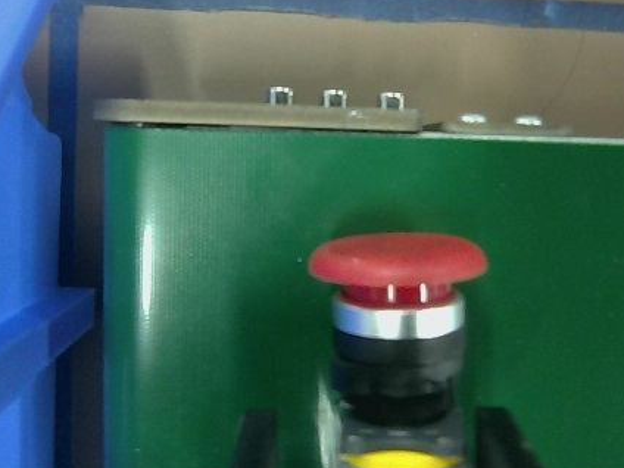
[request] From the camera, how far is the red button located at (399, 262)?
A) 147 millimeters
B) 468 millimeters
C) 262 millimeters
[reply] A
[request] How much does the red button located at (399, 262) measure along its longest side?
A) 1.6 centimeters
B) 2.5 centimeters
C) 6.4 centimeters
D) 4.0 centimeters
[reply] D
